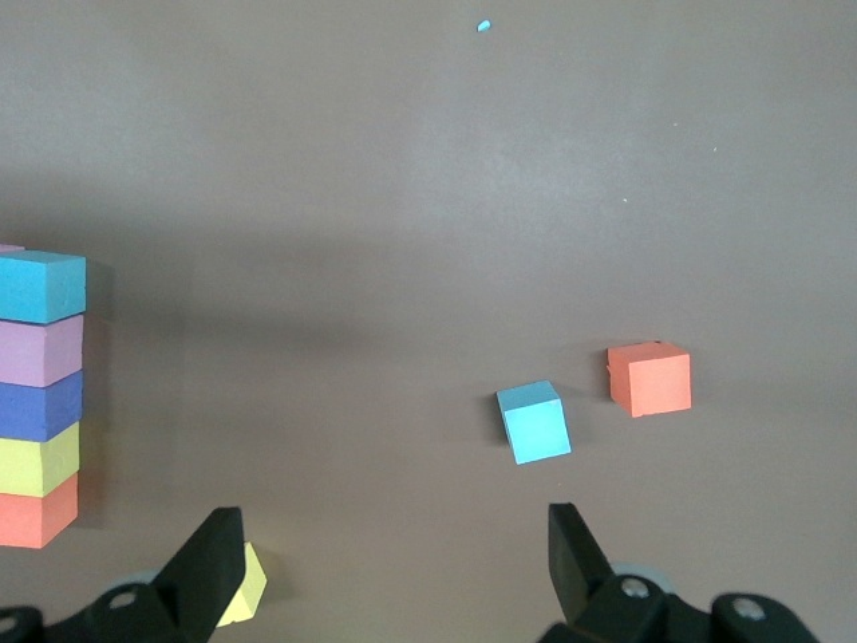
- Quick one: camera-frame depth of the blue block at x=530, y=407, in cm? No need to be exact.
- Somewhere near 52 centimeters.
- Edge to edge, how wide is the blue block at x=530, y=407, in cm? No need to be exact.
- About 6 centimeters, judging by the image.
